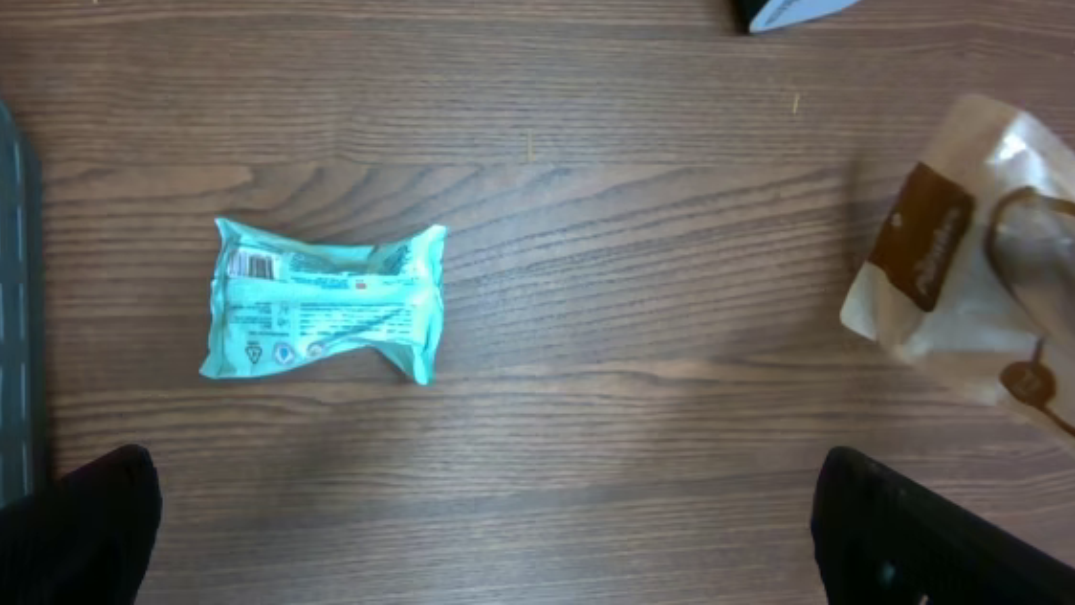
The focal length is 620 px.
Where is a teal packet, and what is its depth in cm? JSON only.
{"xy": [310, 301], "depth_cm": 31.9}
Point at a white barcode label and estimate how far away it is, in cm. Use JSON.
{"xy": [251, 263], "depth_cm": 32.2}
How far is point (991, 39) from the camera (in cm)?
43.7
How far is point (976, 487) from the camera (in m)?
0.407
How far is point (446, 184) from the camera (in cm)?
36.7
